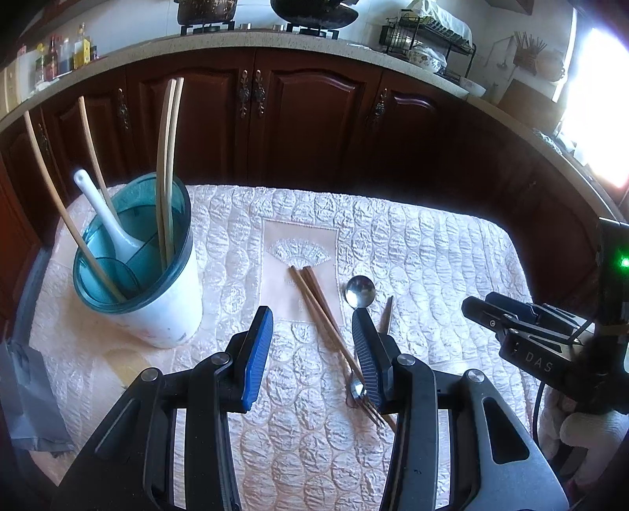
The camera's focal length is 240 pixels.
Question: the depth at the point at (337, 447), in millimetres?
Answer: 180

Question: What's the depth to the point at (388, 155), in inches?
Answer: 33.2

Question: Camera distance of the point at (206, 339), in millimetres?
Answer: 230

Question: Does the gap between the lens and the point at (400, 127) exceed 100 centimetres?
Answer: no

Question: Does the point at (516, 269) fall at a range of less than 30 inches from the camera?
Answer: yes

